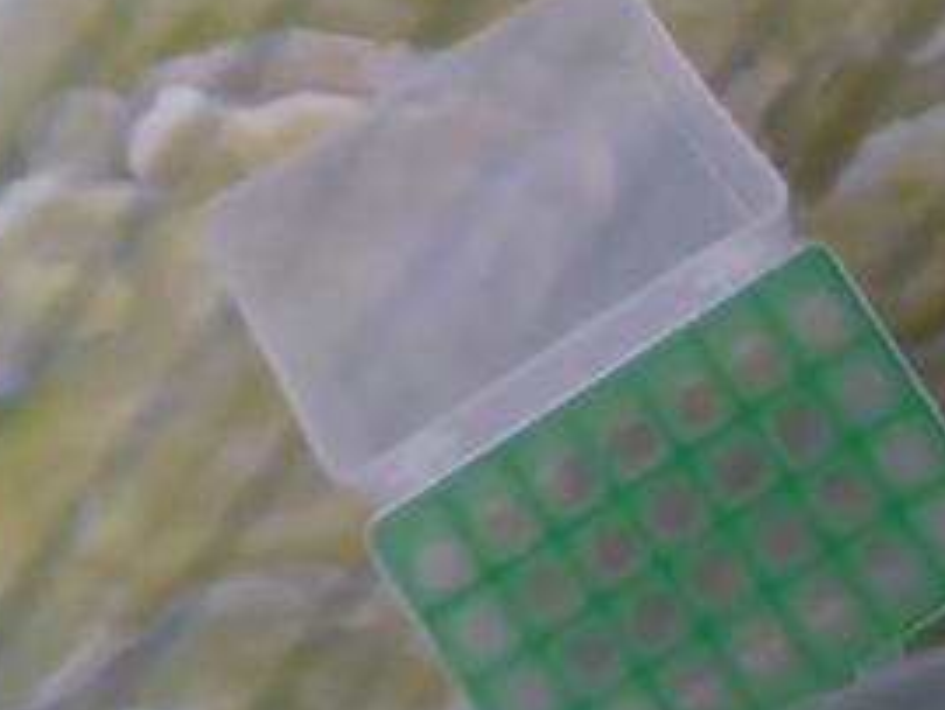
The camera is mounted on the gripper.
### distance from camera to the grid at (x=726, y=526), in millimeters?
349 mm.

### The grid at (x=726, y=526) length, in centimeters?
12 cm.

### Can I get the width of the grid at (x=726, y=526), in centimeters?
8 cm.

